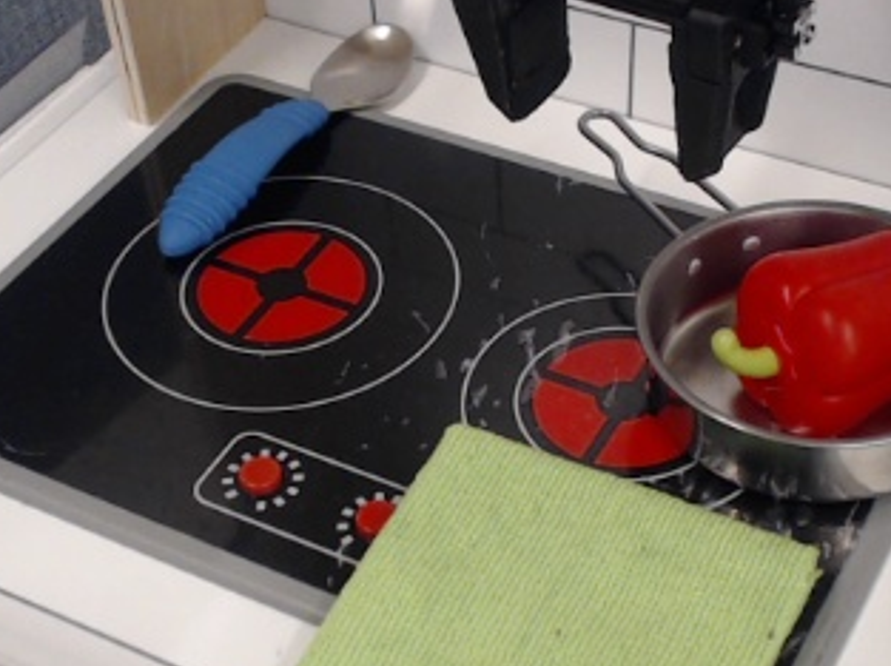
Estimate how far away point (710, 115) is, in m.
0.399
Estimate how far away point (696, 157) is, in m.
0.413
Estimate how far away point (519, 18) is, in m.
0.430
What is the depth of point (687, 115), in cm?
40.4
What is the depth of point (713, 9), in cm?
38.1
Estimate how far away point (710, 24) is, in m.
0.380
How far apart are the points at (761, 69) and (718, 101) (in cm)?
2.5
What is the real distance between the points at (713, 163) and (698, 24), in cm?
4.1
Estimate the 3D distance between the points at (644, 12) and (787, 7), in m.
0.037
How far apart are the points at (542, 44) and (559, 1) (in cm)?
1.2
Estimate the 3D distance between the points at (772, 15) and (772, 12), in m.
0.001
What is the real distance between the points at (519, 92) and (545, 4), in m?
0.023
